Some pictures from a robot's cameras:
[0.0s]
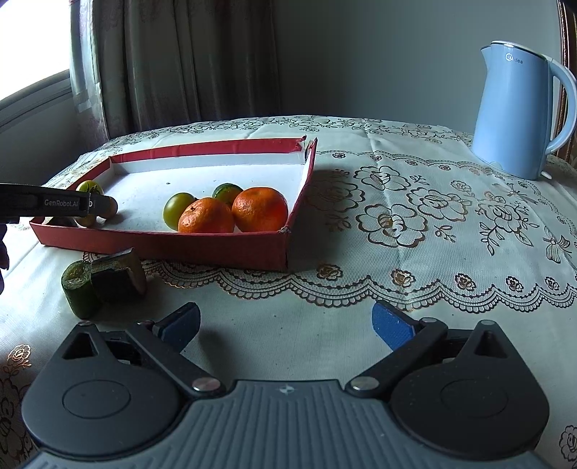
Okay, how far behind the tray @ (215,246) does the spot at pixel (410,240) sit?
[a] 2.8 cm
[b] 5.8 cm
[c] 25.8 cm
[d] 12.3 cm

a

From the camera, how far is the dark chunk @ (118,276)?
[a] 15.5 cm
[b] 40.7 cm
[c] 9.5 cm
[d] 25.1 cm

a

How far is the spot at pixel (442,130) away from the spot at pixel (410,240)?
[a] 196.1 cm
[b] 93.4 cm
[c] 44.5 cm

c

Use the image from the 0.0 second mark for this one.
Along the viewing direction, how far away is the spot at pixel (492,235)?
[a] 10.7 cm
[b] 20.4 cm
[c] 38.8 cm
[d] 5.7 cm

b

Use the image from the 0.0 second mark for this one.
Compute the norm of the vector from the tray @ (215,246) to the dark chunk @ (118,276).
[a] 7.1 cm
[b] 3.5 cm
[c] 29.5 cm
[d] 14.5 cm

a

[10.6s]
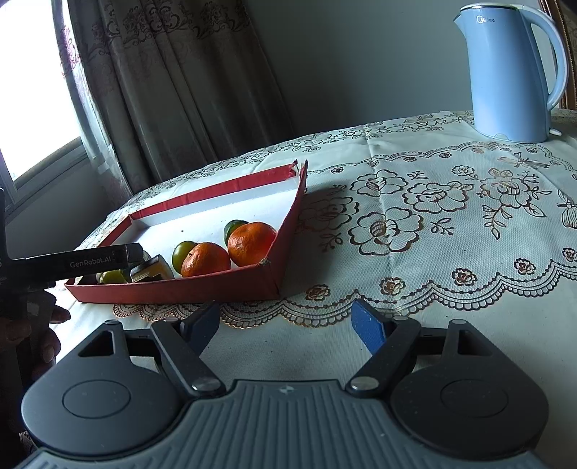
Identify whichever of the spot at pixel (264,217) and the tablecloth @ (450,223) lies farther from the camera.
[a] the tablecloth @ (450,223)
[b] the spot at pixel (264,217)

b

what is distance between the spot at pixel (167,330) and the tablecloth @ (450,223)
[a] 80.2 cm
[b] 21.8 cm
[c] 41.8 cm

b

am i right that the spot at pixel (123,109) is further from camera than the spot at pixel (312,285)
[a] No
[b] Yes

b

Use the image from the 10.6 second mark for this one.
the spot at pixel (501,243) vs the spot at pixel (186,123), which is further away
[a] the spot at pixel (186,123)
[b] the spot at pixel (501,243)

a

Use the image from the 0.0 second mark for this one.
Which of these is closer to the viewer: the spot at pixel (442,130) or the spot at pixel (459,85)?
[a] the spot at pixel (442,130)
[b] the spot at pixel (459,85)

a

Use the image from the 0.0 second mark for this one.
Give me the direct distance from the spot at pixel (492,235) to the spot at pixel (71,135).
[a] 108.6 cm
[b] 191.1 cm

a

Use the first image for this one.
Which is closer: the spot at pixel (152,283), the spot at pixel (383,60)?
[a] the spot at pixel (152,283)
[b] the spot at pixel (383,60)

a

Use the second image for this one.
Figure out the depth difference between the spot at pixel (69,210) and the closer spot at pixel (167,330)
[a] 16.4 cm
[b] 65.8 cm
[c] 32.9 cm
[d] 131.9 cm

b

